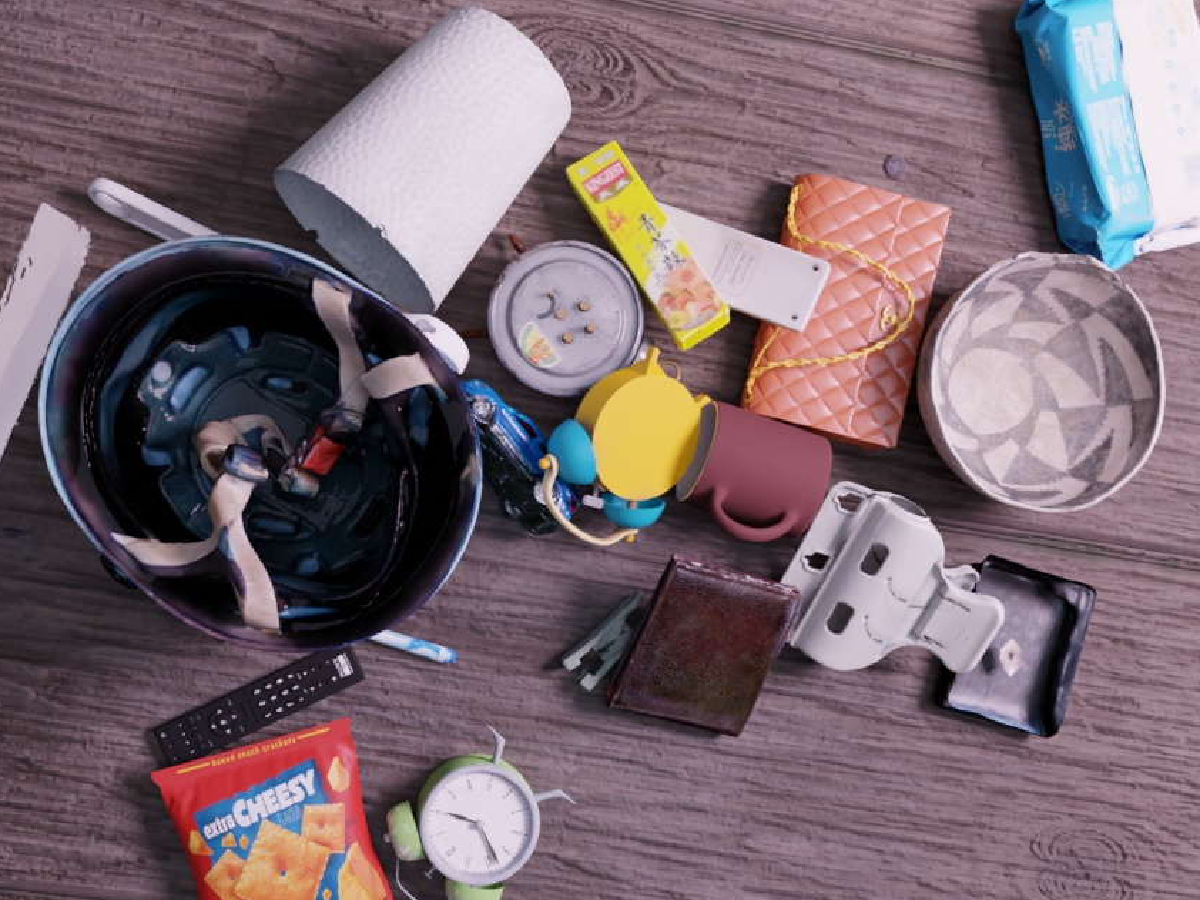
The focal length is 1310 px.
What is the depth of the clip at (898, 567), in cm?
88.9
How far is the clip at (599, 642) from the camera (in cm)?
89.9
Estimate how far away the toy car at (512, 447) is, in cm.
88.1
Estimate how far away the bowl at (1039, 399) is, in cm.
91.1
